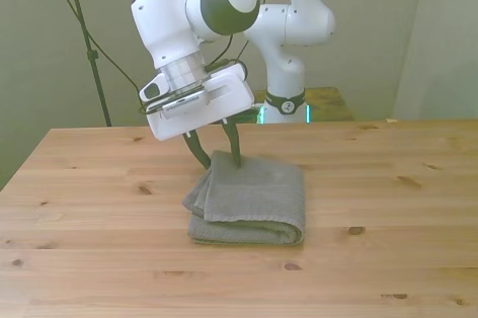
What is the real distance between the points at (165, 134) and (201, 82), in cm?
12.2
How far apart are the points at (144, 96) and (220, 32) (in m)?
0.176
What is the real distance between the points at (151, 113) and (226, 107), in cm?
14.1
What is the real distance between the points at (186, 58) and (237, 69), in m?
0.090
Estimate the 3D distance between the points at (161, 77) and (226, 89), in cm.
11.4
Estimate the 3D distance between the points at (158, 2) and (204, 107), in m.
0.190
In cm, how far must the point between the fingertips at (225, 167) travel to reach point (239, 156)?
4.3
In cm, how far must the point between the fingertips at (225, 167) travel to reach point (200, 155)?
5.5
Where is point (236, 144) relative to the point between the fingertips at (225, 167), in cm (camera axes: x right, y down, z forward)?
2.1, -4.4, -3.3
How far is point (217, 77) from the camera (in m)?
0.692
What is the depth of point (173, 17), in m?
0.658
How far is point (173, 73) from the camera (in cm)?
67.6
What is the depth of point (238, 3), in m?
0.622
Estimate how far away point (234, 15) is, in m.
0.627
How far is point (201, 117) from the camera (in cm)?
72.3
